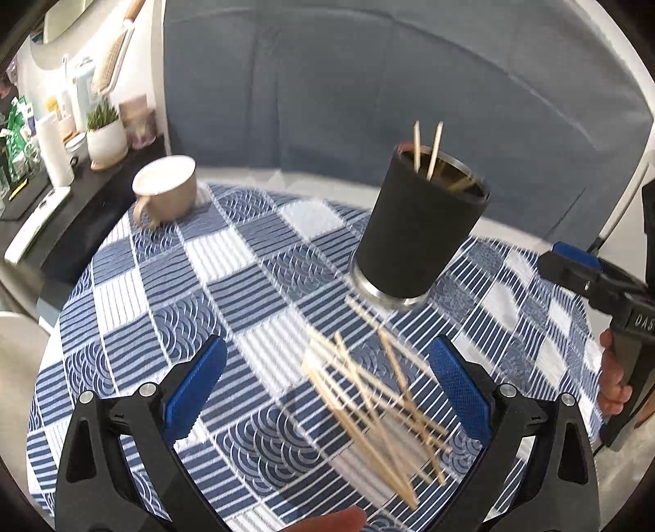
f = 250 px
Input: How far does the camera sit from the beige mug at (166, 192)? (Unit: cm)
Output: 27.0
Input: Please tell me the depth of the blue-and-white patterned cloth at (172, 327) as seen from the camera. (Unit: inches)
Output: 8.9
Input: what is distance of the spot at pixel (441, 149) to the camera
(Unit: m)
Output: 0.379
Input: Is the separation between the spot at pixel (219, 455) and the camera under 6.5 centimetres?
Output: No.
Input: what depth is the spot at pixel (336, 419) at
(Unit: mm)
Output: 202
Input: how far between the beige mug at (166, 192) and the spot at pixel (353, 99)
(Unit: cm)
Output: 30.7
